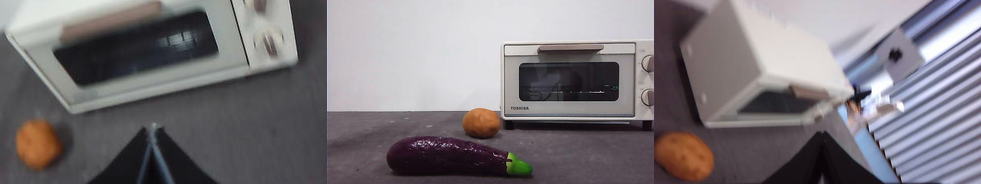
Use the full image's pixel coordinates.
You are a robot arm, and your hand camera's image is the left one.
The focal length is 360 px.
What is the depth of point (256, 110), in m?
0.499
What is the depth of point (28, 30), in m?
0.471
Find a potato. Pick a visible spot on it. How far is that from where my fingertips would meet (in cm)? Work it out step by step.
Where the fingertips would meet: pixel (154, 135), depth: about 13.4 cm
Potato: pixel (38, 142), depth: about 52.7 cm
Ahead = object depth - fingertip depth = 52.7 - 13.4 = 39.3 cm
Right of the fingertips: about -16.8 cm
Down from the fingertips: about 8.6 cm
Straight-line distance = sqrt(ahead^2 + right^2 + down^2) = sqrt(39.3^2 + (-16.8)^2 + 8.6^2) = 43.6 cm
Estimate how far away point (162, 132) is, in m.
0.124
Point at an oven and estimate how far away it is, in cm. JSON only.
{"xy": [156, 6], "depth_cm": 42.3}
